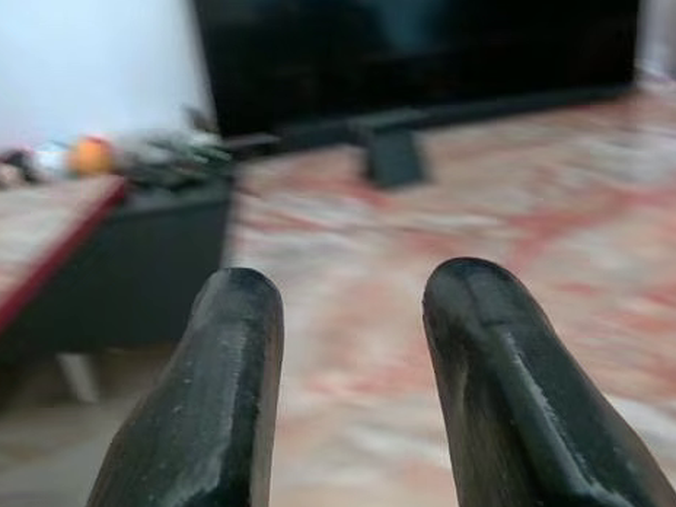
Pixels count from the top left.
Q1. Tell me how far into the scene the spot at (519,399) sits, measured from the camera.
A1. ~0.066 meters

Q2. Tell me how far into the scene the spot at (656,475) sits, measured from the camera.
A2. ~0.061 meters

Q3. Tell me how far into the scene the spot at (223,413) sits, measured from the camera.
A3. ~0.061 meters

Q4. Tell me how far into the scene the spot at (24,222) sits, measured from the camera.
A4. ~0.875 meters

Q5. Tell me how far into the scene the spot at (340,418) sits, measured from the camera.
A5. ~0.356 meters

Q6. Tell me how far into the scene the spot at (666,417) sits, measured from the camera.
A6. ~0.327 meters

